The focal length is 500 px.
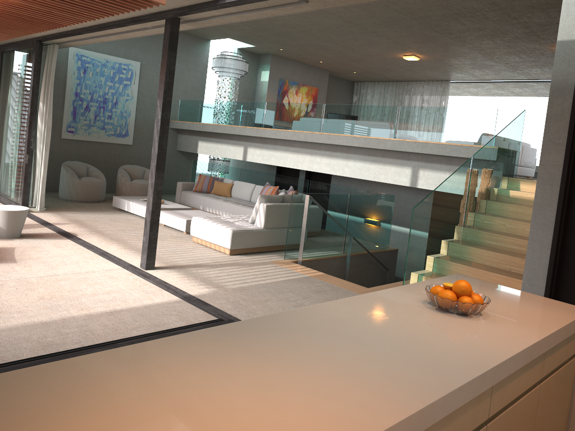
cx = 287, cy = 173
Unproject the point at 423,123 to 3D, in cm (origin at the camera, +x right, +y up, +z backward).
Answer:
(222, 82, -812)

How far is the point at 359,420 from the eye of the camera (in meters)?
1.35

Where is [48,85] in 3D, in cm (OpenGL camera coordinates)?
(-421, 155, -872)

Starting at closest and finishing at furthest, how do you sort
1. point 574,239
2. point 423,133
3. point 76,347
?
point 76,347 < point 574,239 < point 423,133

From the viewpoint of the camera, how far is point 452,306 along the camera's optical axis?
93.7 inches

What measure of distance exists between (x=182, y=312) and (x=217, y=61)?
9.86 metres

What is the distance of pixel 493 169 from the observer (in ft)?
22.3

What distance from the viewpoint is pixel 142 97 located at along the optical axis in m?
12.4

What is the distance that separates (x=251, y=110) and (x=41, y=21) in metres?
5.64

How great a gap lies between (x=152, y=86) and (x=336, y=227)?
7.00 metres

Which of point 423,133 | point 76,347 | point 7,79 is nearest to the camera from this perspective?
point 76,347

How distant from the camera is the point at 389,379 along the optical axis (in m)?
1.62

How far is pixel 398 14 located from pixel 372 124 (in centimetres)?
218

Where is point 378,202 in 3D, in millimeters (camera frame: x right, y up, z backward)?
(1589, -508, -8693)

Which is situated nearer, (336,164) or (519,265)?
(519,265)

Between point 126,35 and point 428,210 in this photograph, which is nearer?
point 428,210

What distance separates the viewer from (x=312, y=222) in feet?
24.6

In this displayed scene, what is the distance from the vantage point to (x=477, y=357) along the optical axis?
6.24 ft

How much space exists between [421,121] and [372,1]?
13.6 feet

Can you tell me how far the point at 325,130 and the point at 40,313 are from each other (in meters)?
6.41

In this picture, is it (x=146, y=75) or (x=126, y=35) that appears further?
(x=146, y=75)

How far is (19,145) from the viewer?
8647 millimetres

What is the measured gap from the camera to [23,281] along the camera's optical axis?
4.96m
